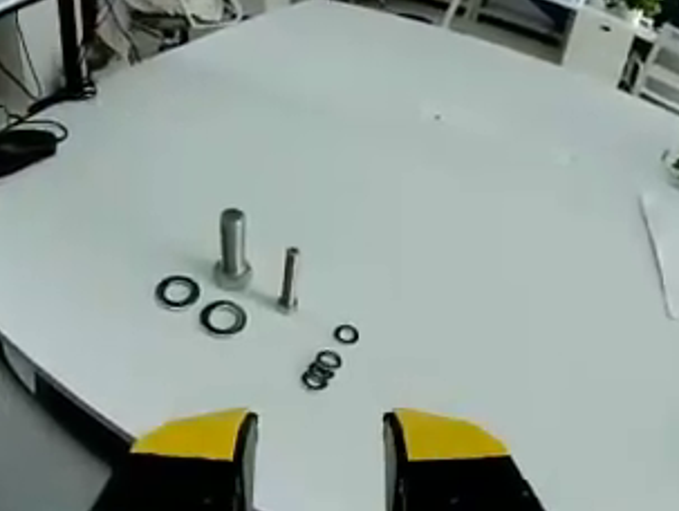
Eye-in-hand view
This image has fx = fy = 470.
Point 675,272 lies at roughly 48 cm from the camera.
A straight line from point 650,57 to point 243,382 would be 310 cm long.
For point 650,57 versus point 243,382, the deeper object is point 650,57.
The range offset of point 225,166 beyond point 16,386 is 22 cm.
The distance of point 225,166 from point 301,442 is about 32 cm.
